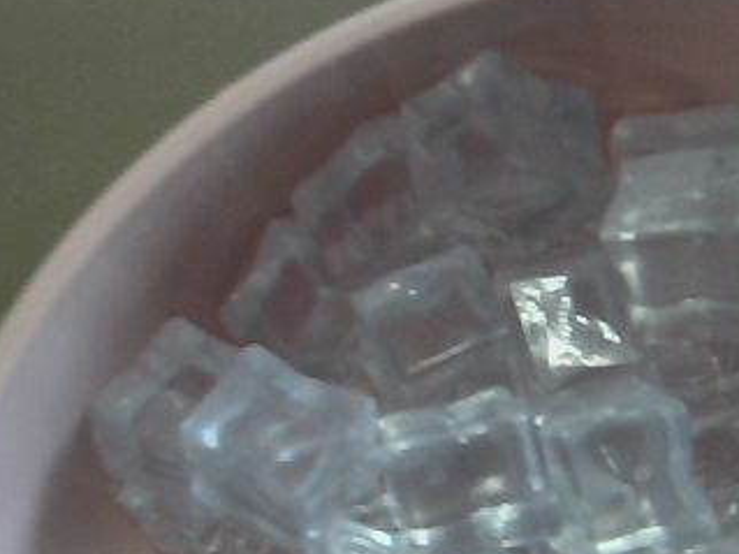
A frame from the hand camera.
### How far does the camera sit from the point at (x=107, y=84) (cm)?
21.8 centimeters.

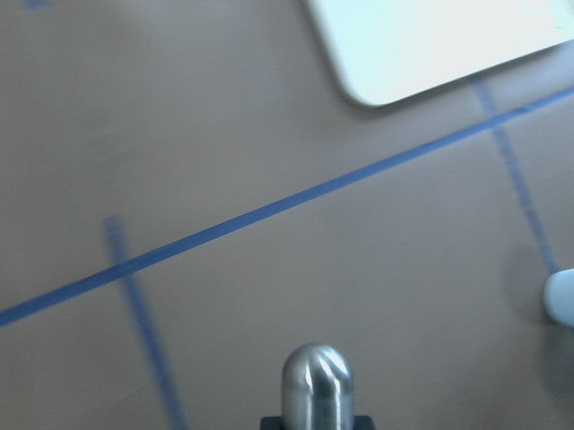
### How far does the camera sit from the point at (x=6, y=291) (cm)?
27.2 centimeters.

